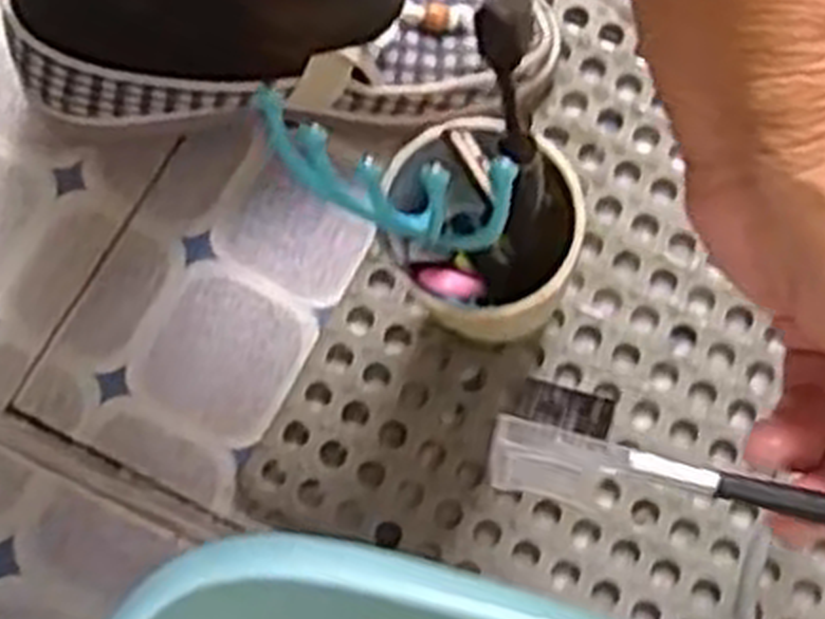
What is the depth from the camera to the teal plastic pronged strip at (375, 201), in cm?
43.2
